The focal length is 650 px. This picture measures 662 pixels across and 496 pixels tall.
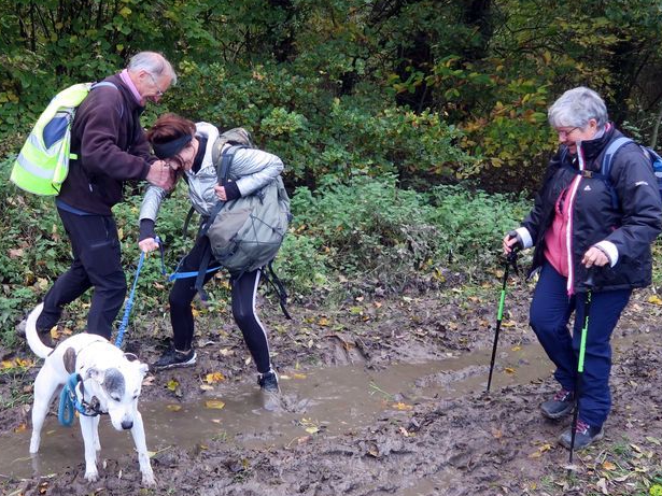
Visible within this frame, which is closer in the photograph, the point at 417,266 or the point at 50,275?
the point at 50,275

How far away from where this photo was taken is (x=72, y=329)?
5.53 m

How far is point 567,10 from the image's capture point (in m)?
10.8

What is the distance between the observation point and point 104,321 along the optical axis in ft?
14.3

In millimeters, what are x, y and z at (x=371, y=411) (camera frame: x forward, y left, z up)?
(4908, -307, -1229)

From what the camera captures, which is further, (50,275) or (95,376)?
(50,275)

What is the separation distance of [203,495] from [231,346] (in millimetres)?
2060

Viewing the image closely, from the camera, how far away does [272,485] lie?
147 inches

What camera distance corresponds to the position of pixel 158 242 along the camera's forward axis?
441 cm

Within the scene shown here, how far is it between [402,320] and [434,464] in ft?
8.57

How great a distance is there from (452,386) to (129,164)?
3178 millimetres

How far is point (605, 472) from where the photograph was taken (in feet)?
13.0

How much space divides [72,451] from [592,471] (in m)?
3.21

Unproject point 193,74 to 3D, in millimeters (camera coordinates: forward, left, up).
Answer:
(8822, 1861, 2341)

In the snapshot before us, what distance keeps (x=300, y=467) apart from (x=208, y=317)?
249cm

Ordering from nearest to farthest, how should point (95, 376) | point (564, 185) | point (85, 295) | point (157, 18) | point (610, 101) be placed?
1. point (95, 376)
2. point (564, 185)
3. point (85, 295)
4. point (157, 18)
5. point (610, 101)

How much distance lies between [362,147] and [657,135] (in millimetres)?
7120

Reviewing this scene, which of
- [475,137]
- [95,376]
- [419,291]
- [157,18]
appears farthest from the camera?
[475,137]

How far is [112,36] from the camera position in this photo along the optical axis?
9037 mm

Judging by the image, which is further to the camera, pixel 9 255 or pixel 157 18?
pixel 157 18

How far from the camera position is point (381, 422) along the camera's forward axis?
15.4 feet

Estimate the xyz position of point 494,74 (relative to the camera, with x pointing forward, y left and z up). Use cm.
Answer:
(1072, -268, 284)

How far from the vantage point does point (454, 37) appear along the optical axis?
10.6 metres
